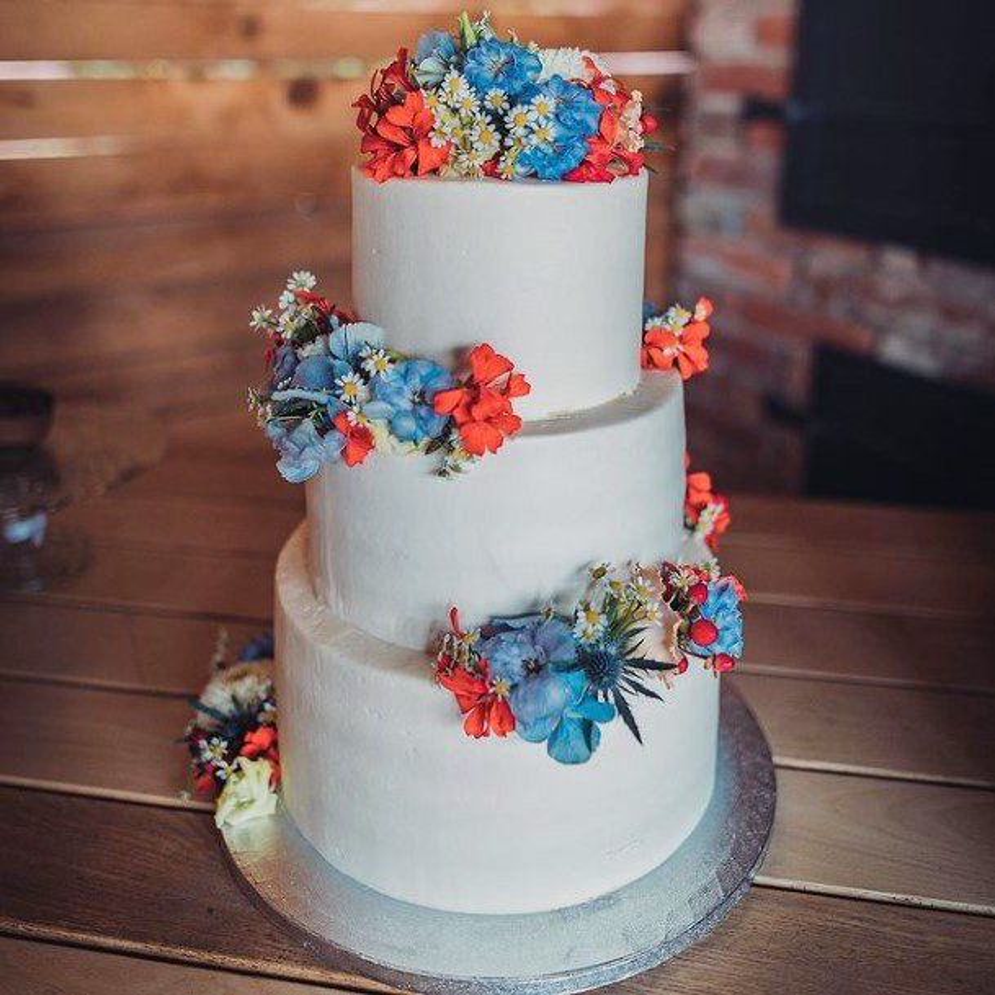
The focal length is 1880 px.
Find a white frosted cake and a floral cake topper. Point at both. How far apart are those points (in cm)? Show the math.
White frosted cake: at (495, 505), depth ~ 100.7 cm
Floral cake topper: at (500, 111), depth ~ 98.1 cm
Offset across the image ~ 20.5 cm
Depth offset = 100.7 - 98.1 = 2.6 cm
Distance = sqrt(offset across the image**2 + depth offset**2) = sqrt(20.5**2 + 2.6**2) = 20.7 cm
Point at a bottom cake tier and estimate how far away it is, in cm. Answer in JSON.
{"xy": [466, 786], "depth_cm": 103.7}
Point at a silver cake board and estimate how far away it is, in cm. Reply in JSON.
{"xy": [536, 935], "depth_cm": 104.6}
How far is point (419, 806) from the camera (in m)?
1.05
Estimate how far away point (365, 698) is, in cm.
104.2
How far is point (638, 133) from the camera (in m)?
1.03
